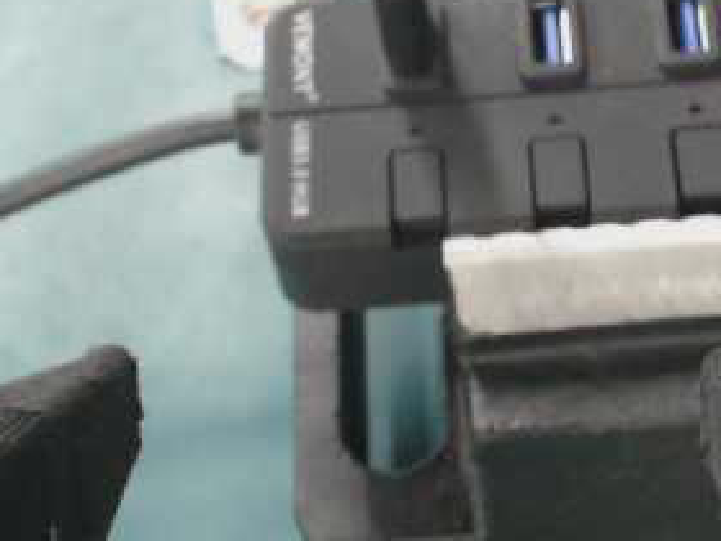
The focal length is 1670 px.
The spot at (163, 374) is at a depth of 29.8 cm.
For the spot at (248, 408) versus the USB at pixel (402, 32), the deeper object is the spot at (248, 408).
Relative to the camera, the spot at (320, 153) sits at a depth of 24.9 cm.
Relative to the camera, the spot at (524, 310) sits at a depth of 23.2 cm.
